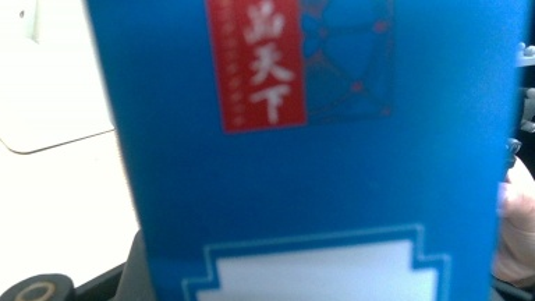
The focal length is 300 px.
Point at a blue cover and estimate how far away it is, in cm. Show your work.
Position in the image: (335, 160)
Edge pixels: (126, 167), (505, 167)
Size in the image = 505 - 126 = 379 px
True size ~ 5.3 cm
Depth = focal length * true size / size in the image = 300 * 5.3 / 379 = 4.2 cm
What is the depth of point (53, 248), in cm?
18.8
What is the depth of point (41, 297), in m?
0.061
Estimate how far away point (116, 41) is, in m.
0.038
